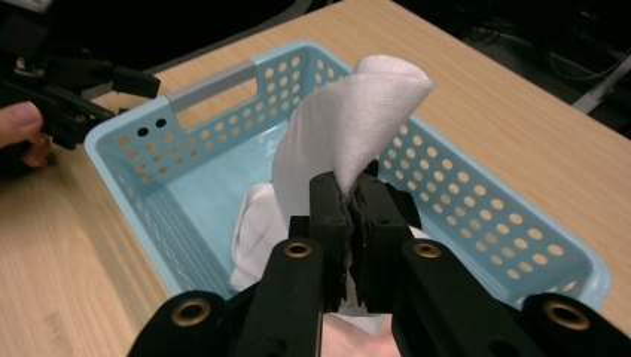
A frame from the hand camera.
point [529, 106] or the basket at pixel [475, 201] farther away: point [529, 106]
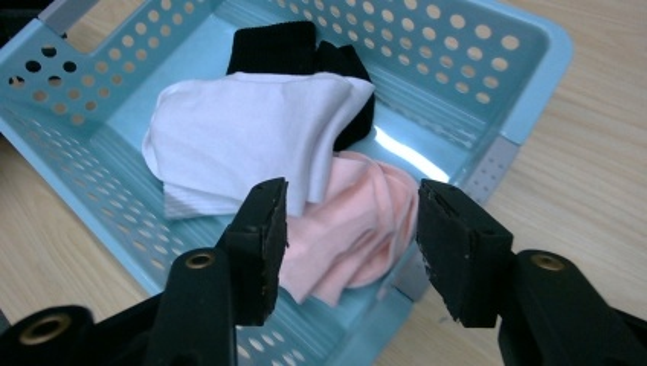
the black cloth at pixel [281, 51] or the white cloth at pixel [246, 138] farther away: the black cloth
